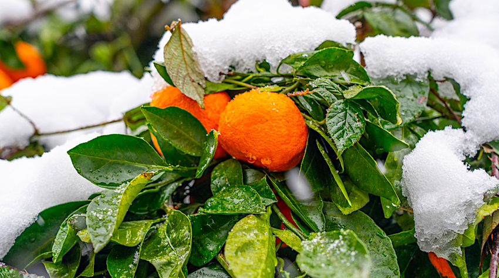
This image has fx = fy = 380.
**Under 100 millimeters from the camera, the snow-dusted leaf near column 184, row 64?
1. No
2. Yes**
1. No

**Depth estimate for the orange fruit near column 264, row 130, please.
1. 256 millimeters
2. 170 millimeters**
1. 256 millimeters

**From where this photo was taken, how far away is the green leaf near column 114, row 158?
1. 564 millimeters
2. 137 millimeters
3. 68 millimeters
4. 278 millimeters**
4. 278 millimeters

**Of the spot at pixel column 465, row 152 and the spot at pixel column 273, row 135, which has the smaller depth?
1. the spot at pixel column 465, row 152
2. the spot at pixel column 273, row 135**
2. the spot at pixel column 273, row 135

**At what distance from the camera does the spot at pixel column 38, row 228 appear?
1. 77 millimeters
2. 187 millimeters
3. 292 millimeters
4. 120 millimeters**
3. 292 millimeters

